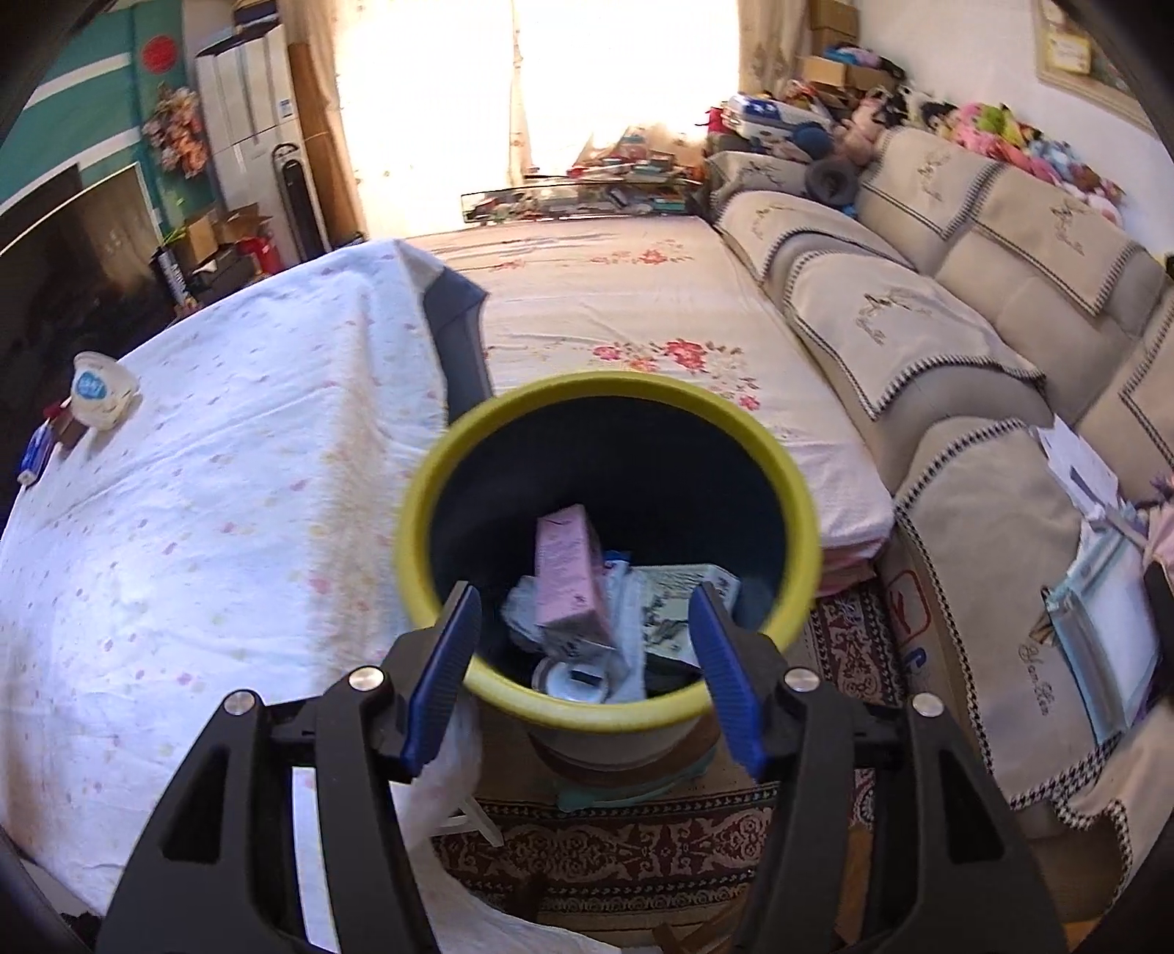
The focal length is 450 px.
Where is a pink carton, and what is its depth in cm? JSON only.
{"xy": [569, 561], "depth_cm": 31.7}
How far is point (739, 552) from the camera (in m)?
0.292
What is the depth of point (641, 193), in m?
2.001
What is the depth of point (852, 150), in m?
1.325
